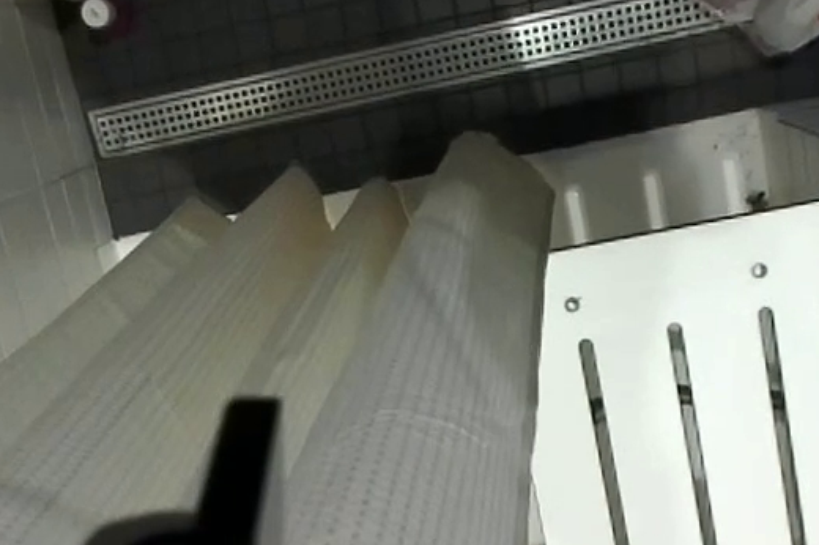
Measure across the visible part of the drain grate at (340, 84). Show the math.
Physical size: about 88.7 cm
Edge pixels: (93, 139), (709, 3)
Size in pixels = sqrt((709 - 93)^2 + (139 - 3)^2) = 631 px
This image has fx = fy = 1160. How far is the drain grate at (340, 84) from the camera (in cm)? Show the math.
Depth = focal length * physical size / size in pixels = 1160 * 88.7 / 631 = 163.1 cm
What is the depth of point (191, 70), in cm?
165.0
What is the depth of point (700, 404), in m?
1.20
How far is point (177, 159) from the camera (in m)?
1.68
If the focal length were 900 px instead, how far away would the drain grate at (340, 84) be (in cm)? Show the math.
Depth = focal length * physical size / size in pixels = 900 * 88.7 / 631 = 126.5 cm
